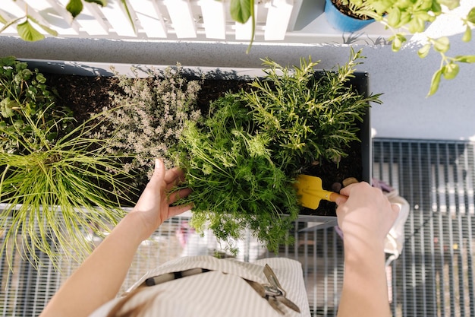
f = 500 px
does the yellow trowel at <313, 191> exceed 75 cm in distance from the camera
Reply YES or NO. YES
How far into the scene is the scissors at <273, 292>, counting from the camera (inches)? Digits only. 35.6
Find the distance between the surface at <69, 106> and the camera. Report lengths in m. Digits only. 1.233
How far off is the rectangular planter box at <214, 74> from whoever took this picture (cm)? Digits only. 119.8
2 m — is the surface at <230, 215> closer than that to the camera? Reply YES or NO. YES
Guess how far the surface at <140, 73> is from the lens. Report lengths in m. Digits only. 1.196
